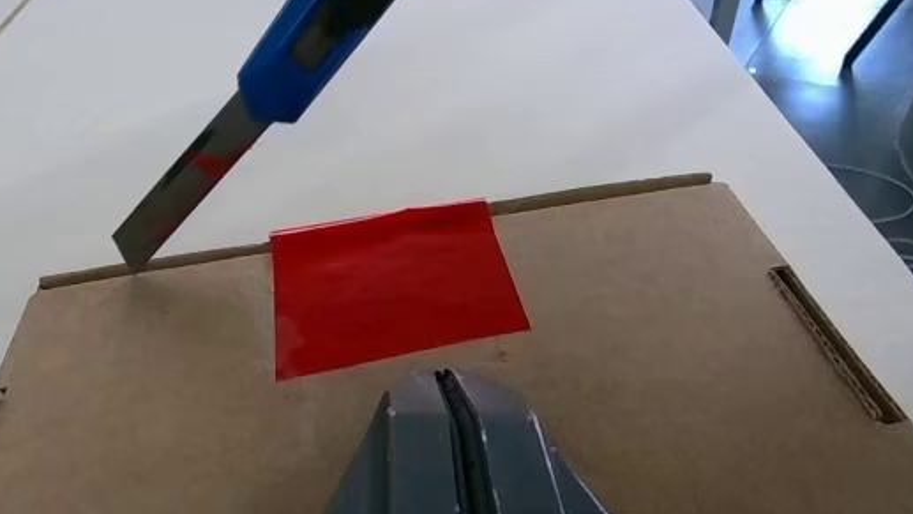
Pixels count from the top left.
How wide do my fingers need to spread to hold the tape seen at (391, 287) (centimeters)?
4.4 cm
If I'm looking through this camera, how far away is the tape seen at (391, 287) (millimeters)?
129 mm
